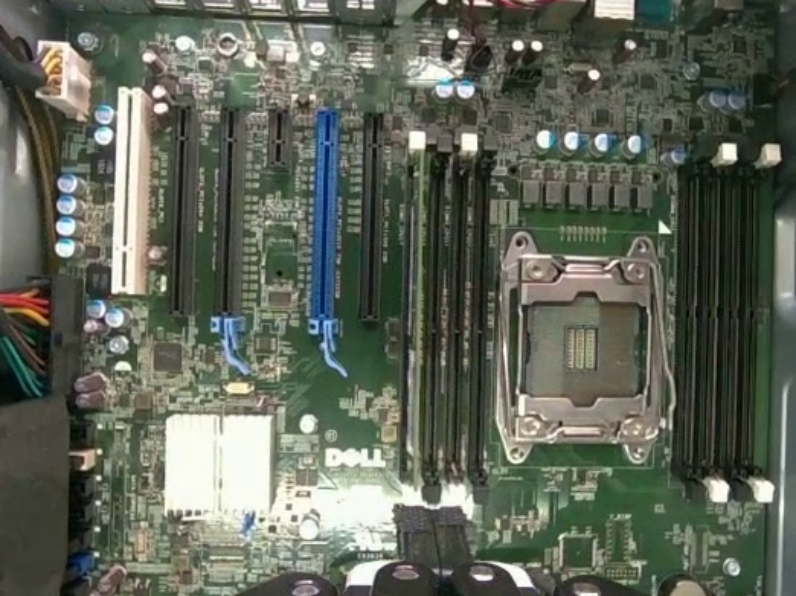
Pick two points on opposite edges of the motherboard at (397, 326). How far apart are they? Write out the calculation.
Physical size ≈ 30.8 cm
Opposite edges: (86, 328), (769, 325)
Size in pixels = √((769 − 86)² + (328 − 325)²) = 683 px
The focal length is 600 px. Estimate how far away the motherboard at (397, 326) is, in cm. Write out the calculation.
Depth = focal length × physical size / size in pixels = 600 × 30.8 / 683 = 27.1 cm
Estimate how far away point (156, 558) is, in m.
0.265
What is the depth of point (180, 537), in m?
0.265
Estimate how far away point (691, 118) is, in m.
0.280
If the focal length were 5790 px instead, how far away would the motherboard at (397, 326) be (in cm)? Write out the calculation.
Depth = focal length × physical size / size in pixels = 5790 × 30.8 / 683 = 261.1 cm
